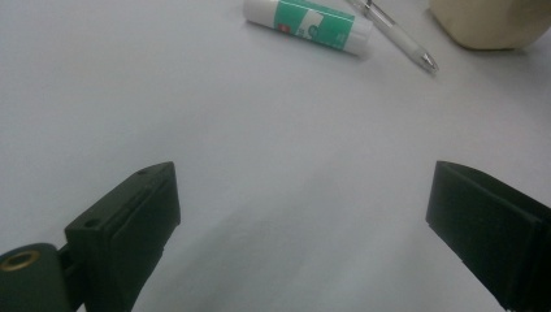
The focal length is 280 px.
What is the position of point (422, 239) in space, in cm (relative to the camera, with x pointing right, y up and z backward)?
(7.6, -4.3, -14.4)

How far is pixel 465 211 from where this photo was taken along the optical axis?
0.257ft

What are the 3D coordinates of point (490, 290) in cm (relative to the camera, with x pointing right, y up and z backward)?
(5.4, -3.4, -7.1)

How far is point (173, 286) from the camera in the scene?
0.118m

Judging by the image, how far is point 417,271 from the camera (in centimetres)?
13.5

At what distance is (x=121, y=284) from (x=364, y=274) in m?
0.106

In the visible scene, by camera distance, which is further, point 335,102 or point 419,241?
point 335,102

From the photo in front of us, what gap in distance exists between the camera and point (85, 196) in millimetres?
133

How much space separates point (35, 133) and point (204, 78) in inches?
3.82

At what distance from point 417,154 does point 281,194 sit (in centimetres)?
9.3

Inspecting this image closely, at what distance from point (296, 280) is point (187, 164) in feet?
0.262

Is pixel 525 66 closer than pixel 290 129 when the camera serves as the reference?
No

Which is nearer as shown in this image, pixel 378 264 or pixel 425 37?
pixel 378 264

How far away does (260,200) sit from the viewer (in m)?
0.144

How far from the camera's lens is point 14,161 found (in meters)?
0.138

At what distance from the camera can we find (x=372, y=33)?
0.244 metres

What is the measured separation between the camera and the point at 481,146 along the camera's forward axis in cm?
18.7

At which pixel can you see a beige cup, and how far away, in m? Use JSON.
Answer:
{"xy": [487, 22], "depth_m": 0.222}
